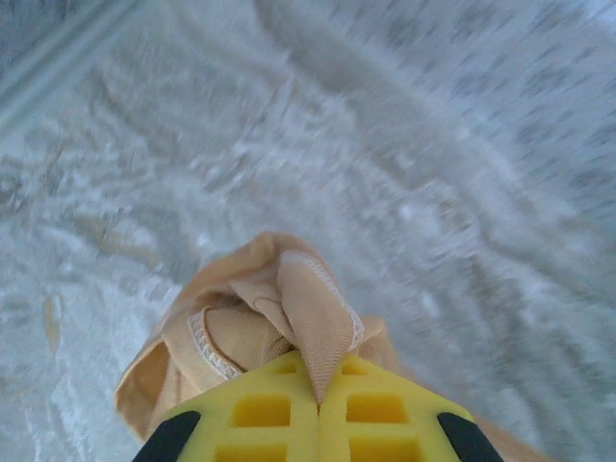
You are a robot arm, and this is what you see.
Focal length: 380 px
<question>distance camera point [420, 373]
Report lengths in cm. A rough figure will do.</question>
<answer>Somewhere near 41 centimeters.</answer>
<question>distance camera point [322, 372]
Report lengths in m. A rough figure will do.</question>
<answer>It's 0.07 meters away.</answer>
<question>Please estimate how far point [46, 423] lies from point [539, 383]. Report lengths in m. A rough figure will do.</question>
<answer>The distance is about 0.52 meters.</answer>
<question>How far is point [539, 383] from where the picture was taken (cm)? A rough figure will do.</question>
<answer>It's 46 centimeters away.</answer>
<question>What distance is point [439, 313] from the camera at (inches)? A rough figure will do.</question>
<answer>17 inches or so.</answer>
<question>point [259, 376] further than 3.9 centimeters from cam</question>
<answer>Yes.</answer>
